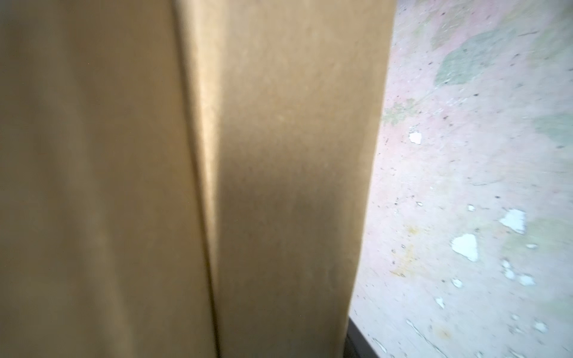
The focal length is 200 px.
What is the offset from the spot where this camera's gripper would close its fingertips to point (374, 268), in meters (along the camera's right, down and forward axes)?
(0.110, 0.025, 0.133)

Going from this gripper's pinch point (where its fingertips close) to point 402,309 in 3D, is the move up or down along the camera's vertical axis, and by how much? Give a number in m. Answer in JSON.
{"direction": "down", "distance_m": 0.060}

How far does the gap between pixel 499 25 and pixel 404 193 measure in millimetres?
138

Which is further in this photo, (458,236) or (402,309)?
(402,309)

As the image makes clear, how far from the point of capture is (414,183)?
199 millimetres

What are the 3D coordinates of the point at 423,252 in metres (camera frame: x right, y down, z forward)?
(0.141, 0.052, 0.195)

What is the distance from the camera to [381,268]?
0.222m

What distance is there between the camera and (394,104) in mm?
209

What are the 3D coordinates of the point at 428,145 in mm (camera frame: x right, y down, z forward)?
(143, -44, 190)

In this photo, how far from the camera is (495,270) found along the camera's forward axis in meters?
0.162

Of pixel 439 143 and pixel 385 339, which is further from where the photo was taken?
pixel 385 339

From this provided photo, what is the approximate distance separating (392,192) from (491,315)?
11.9cm

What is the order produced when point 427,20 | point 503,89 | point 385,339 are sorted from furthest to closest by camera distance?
point 385,339
point 427,20
point 503,89

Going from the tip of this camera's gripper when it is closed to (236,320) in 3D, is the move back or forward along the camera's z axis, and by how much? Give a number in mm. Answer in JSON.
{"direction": "back", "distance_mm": 45}

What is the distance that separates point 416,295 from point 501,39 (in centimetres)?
21.5

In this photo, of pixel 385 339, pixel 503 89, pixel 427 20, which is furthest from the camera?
pixel 385 339

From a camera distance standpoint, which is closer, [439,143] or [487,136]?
[487,136]

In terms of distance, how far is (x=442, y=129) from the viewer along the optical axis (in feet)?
0.600

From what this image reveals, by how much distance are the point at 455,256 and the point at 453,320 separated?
0.179ft

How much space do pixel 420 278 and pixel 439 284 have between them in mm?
15

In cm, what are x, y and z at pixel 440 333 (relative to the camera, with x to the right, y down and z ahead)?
(15.3, 12.0, 18.7)

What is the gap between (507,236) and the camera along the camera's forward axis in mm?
157

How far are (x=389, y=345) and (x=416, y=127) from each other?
0.216 m

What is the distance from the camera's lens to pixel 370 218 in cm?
22.9

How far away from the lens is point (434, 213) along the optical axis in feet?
0.618

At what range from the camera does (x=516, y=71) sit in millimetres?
153

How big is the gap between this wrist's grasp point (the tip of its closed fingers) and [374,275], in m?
0.177
